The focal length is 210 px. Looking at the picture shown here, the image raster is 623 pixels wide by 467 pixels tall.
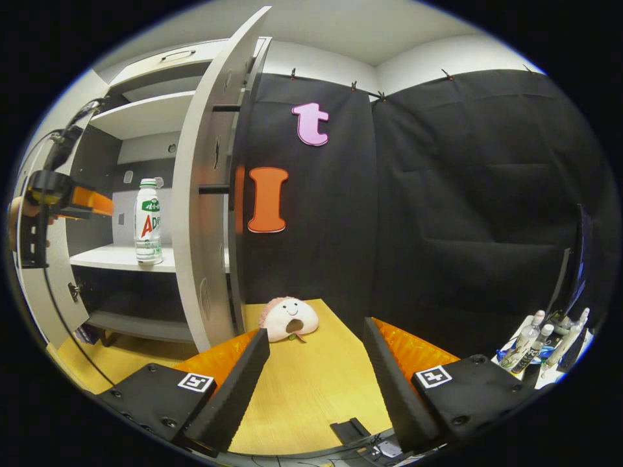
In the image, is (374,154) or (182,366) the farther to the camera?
(374,154)

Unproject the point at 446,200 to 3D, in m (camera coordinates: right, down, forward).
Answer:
(0.583, -0.168, 0.754)

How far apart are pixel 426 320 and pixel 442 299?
14.7 cm

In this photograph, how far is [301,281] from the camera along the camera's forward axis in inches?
36.32

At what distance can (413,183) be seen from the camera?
87.0 cm

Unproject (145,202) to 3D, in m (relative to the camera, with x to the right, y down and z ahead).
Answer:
(-0.303, -0.068, 0.285)

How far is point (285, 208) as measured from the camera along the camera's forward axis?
87.0 centimetres

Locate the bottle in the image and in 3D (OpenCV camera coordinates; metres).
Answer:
(148,220), at (-0.299, -0.029, 0.294)

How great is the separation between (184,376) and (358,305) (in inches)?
42.22

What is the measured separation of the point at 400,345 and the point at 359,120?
3.898 ft

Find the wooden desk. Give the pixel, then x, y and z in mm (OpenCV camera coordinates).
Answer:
(309,390), at (-3, 470, 401)

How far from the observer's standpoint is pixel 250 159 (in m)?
0.802

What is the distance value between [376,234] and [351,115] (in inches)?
29.62

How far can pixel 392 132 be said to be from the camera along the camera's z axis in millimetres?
935

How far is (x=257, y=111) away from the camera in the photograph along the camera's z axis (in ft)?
2.601

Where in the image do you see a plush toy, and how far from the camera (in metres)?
[289, 319], 0.615 metres

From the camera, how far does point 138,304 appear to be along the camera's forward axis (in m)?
0.471

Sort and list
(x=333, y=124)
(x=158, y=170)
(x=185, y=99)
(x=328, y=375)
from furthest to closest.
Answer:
(x=333, y=124), (x=158, y=170), (x=328, y=375), (x=185, y=99)

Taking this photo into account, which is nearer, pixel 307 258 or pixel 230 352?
pixel 230 352

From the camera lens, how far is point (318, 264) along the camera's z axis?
0.941 metres
